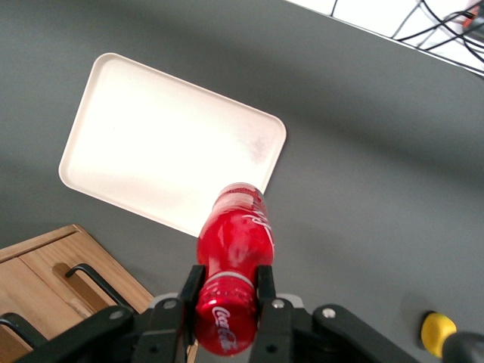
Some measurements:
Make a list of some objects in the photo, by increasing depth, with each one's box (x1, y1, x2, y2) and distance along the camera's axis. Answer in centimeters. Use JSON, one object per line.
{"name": "wooden drawer cabinet", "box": [0, 225, 153, 363], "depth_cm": 38.9}
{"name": "yellow and black object", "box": [420, 312, 457, 358], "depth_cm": 55.2}
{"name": "white rectangular tray", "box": [59, 54, 286, 236], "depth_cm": 55.3}

